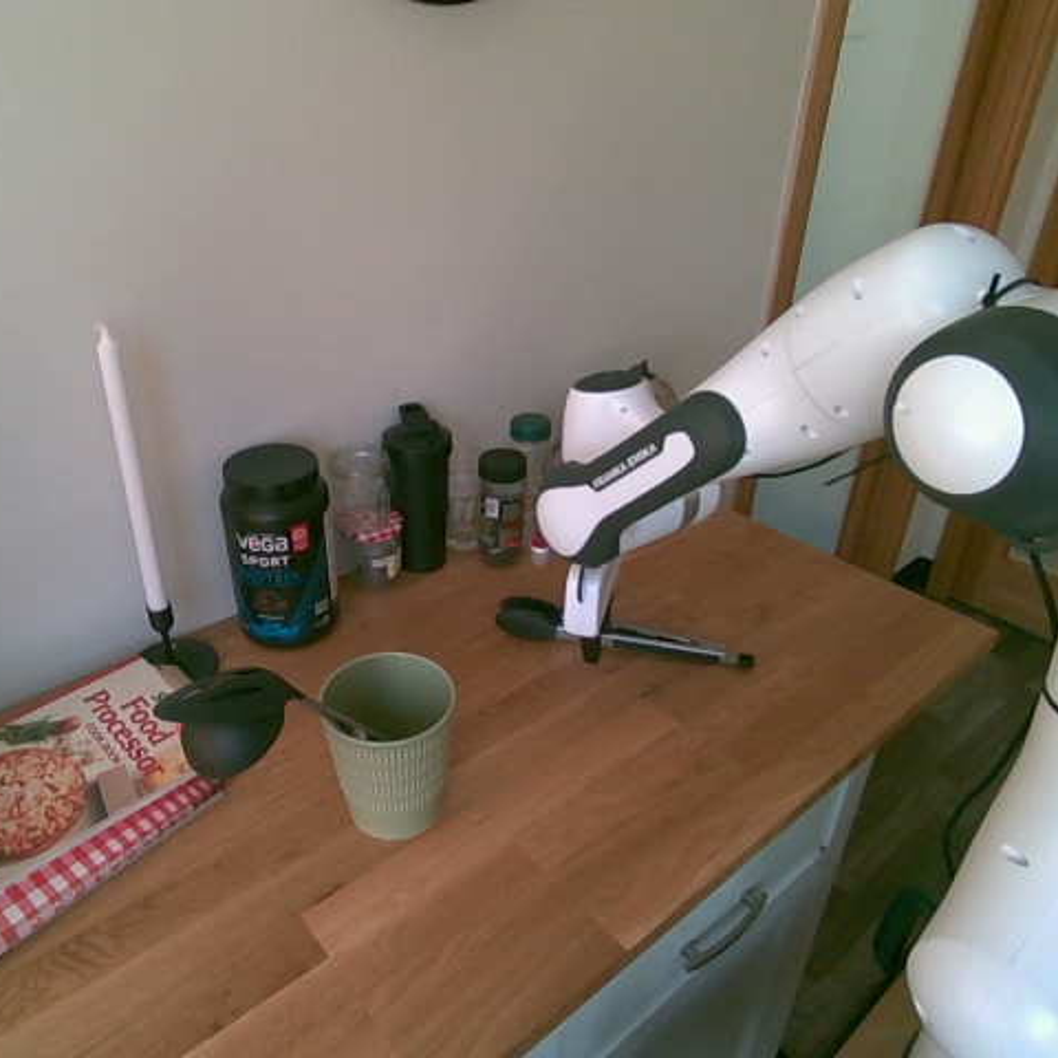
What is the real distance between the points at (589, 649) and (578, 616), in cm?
11.1
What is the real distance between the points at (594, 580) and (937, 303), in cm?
45.0
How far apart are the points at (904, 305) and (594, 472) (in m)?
0.277
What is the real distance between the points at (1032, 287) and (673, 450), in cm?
23.7
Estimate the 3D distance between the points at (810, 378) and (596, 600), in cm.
37.6
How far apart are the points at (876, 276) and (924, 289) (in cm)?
3.2
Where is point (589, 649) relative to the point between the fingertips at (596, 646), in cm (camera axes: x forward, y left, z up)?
-4.9, 1.7, 0.4
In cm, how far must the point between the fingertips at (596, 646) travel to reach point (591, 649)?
5.3
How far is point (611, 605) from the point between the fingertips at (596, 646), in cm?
5.4
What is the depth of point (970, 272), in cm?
48.0
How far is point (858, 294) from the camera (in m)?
0.520
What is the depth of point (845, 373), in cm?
53.6
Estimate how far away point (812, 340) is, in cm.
55.1
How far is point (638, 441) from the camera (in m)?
0.674
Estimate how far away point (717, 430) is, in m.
0.613
